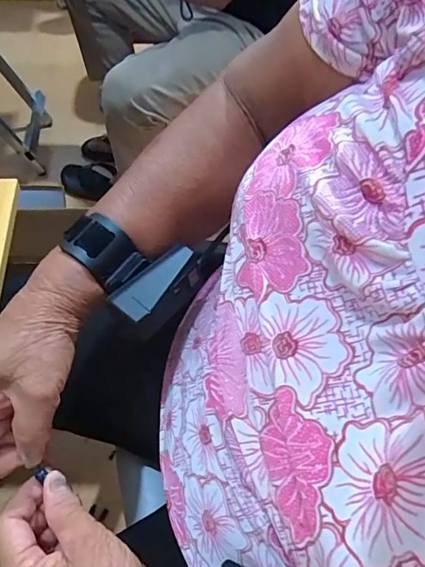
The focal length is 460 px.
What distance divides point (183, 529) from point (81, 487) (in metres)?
0.540

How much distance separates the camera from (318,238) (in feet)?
0.678

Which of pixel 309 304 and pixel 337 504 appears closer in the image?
pixel 337 504

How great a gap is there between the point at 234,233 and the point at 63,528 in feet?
0.670

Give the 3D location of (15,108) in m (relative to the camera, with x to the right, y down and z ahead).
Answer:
(-0.596, -0.521, 1.348)

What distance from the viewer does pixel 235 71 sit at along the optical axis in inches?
13.16

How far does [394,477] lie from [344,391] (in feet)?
0.133

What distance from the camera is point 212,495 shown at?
0.254 metres

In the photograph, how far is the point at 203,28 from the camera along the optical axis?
2.995 feet

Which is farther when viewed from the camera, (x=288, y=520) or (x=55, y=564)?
(x=55, y=564)

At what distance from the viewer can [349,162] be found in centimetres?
19.9

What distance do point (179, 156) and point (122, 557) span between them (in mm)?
255

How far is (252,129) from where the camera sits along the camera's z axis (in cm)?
33.7

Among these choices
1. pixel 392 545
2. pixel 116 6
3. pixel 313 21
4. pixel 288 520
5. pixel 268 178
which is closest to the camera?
pixel 392 545

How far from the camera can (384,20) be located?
234 mm

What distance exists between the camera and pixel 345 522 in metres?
0.166

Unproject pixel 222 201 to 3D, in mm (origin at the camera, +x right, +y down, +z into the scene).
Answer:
(5, -58, 340)

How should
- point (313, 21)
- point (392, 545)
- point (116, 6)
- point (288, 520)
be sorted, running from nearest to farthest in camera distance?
point (392, 545) → point (288, 520) → point (313, 21) → point (116, 6)

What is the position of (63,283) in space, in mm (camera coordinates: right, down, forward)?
(-96, 0, 283)

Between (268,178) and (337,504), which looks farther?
(268,178)

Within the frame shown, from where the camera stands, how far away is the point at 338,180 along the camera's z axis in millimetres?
206

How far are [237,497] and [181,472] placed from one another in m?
0.051

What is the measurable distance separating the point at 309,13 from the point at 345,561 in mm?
265
